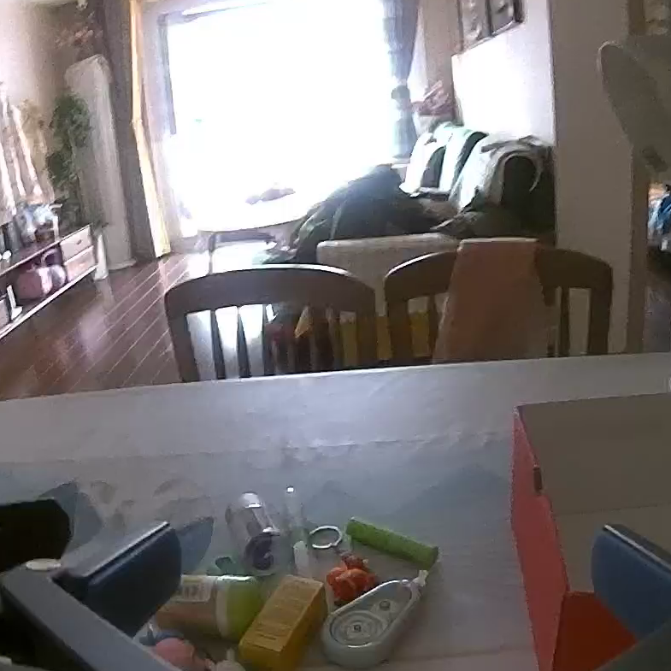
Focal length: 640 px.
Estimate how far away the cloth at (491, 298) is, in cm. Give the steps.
Physical size ~ 18.7 cm
Edges: (445, 301), (542, 296)
Size in the image = sqrt((542 - 445)**2 + (301 - 296)**2) = 97 px
Distance = focal length * physical size / size in the image = 640 * 18.7 / 97 = 123.4 cm
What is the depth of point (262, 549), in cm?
45.5
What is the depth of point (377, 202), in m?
2.350
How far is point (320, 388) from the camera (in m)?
0.754
